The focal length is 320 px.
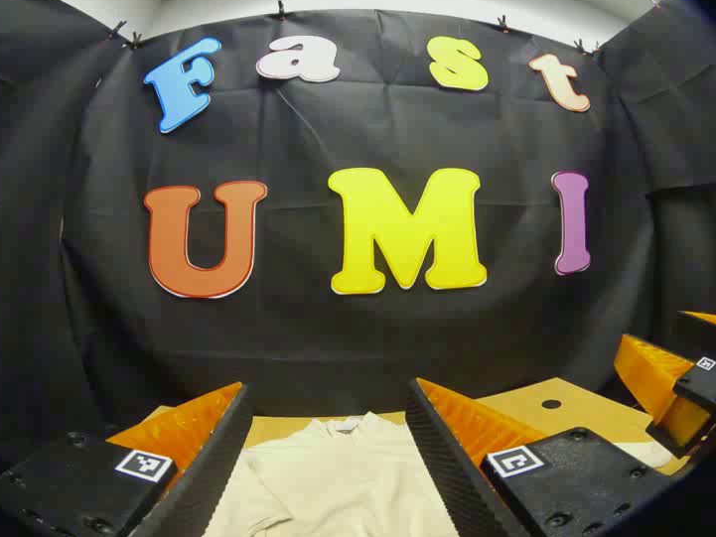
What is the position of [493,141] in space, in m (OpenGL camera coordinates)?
(0.347, 0.356, -0.689)

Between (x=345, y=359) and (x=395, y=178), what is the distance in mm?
475

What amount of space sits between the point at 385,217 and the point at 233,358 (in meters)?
0.498

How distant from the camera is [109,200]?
0.609m

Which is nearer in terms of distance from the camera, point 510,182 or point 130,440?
point 130,440

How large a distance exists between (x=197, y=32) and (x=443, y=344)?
1.257 m

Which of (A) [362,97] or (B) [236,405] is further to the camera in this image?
(A) [362,97]

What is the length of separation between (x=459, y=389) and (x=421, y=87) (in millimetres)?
879

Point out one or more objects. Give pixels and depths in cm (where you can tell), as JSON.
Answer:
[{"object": "wooden table", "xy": [574, 405], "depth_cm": 57.4}, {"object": "black cloth wall", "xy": [336, 327], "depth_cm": 67.6}, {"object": "cream garment", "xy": [336, 495]}]

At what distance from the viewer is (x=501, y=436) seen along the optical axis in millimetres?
88

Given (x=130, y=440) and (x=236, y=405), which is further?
(x=236, y=405)

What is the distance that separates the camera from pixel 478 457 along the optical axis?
0.259 ft

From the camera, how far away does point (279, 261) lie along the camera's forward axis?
0.672 meters

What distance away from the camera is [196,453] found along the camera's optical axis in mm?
77

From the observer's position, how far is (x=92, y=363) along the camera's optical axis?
1.982 ft

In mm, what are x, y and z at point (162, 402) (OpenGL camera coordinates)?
(-507, -415, -656)

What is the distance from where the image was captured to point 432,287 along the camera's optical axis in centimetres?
68.4

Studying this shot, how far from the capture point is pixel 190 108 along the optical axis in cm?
65.6
